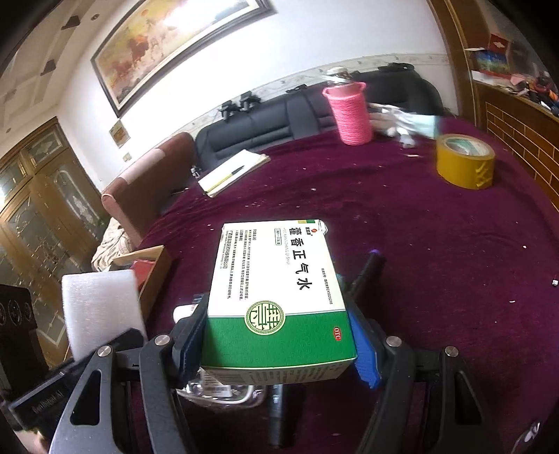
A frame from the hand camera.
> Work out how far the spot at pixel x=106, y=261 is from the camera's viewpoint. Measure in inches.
68.4 inches
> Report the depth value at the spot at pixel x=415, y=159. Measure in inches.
12.3 inches
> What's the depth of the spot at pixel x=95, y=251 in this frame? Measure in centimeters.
228.6 centimeters
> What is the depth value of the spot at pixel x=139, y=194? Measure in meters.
1.228 meters
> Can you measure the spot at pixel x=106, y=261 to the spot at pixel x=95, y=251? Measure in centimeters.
98.2 centimeters
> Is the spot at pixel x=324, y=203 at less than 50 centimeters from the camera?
Yes
